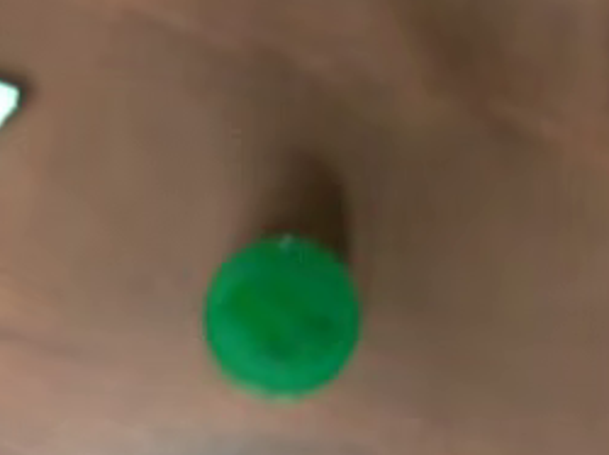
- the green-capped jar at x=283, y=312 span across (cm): 6
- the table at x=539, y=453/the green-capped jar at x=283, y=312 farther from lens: table
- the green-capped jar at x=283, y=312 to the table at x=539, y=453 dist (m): 0.16
